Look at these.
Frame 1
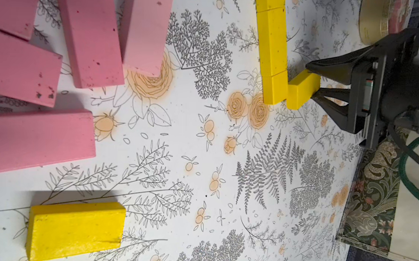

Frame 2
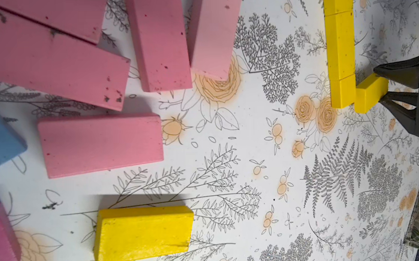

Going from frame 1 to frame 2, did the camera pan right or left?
Left
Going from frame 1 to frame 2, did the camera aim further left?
Yes
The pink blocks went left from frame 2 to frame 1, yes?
Yes
